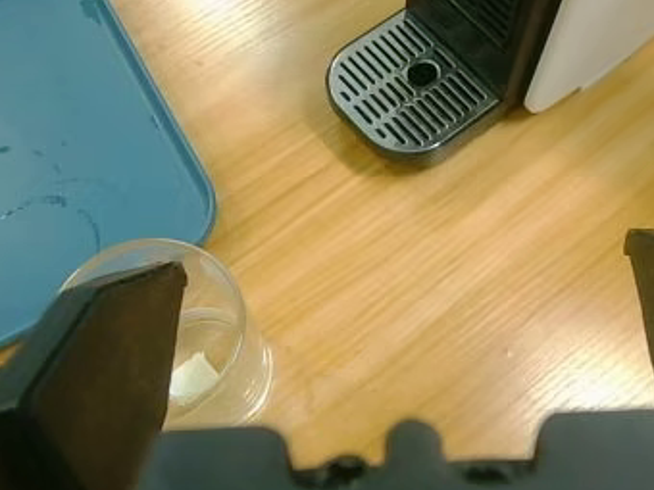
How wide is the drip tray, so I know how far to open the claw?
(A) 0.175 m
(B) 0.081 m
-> B
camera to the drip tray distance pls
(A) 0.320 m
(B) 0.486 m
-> A
